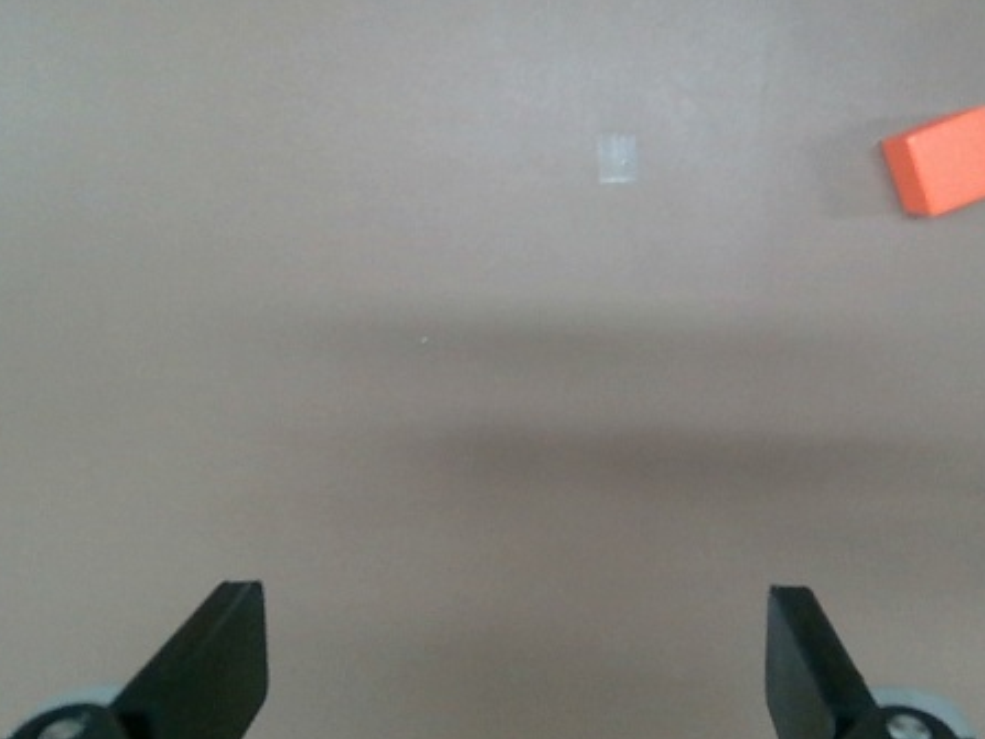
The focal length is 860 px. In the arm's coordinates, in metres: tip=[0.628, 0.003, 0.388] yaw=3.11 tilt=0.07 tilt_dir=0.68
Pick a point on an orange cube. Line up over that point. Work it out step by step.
Orange cube: pixel (948, 163)
Where the gripper would land: (589, 296)
Gap right in the image: about 0.209 m
Gap up in the image: about 0.081 m
Image right, in the arm's axes = (cos(yaw), sin(yaw)) = (cos(3.11), sin(3.11)) = (-1.000, 0.032)
Image up, in the arm's axes = (-sin(yaw), cos(yaw)) = (-0.032, -1.000)
Move = gap right * image right + gap up * image up = 0.209 * (-1.000, 0.032) + 0.081 * (-0.032, -1.000) = (-0.212, -0.074) m
New position = tip + move = (0.628, 0.003) + (-0.212, -0.074) = (0.416, -0.071) m
Length of the move = sqrt((-0.212)^2 + (-0.074)^2) = 0.225 m
Lined up before the move (within 0.02 m)? 0.225 >= 0.02, so no
